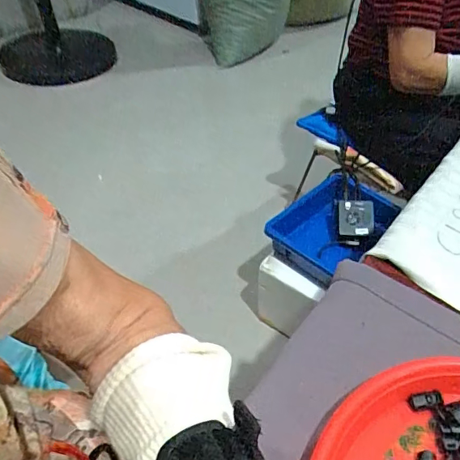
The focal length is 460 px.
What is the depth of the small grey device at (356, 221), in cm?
92.9
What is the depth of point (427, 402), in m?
0.382
